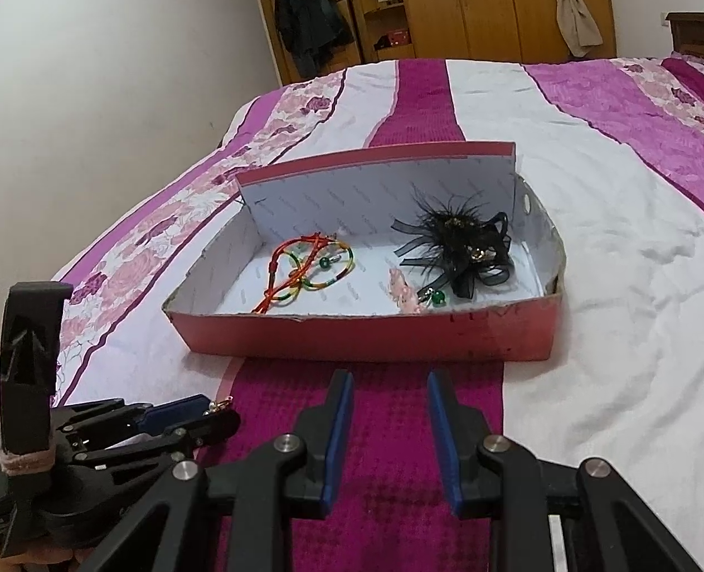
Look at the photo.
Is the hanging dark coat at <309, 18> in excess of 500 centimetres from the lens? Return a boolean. false
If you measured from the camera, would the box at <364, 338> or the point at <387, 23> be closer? the box at <364, 338>
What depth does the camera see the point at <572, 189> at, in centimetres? 31.2 centimetres
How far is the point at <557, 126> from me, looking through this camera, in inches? 20.8 inches
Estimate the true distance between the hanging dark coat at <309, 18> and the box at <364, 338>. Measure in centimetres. 317.5 centimetres
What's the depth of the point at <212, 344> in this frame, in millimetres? 240 millimetres
